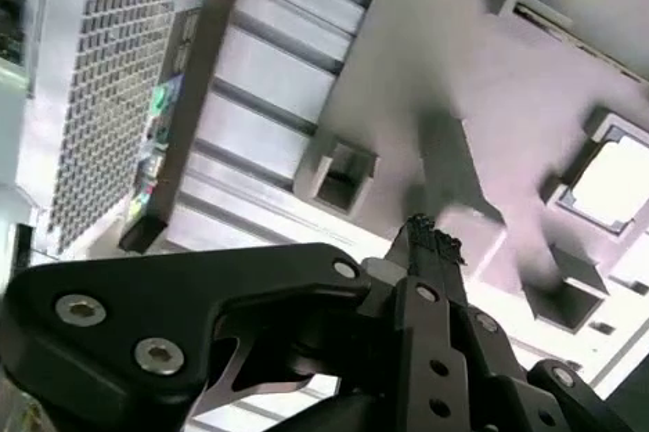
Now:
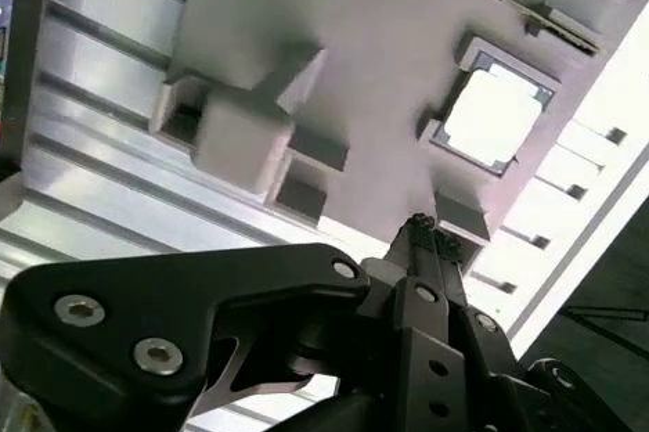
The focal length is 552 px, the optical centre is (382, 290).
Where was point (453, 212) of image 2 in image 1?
[567, 264]
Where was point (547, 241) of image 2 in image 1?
[647, 288]
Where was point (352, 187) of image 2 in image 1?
hidden
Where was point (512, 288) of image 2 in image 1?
[610, 330]
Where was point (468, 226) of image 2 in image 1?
[589, 280]
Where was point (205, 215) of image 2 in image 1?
hidden
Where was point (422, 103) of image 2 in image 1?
[547, 168]
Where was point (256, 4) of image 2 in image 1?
[405, 80]
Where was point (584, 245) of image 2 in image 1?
out of view
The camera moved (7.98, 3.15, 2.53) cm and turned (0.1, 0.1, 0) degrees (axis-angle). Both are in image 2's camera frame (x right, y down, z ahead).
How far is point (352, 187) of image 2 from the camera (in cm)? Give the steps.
In image 1: hidden, so can't triangulate
Depth ≈ 34.1 cm
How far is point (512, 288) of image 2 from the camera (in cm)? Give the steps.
In image 1: (610, 330)
Lens distortion: small
With the camera's turn undone = (610, 330) rotated by (-0.1, -0.1, 0) degrees = (609, 331)
Disparity in x = 609 - 512 = 97 px
Pixels from centre = 609 - 382 = 227 px
Depth = (focal length × move right - pixels from centre × move ahead) / disparity = (552 × 7.98 - 227 × 2.53) / 97 = (4404.96 - 574.31) / 97 = 3830.65 / 97 = 39.5 cm
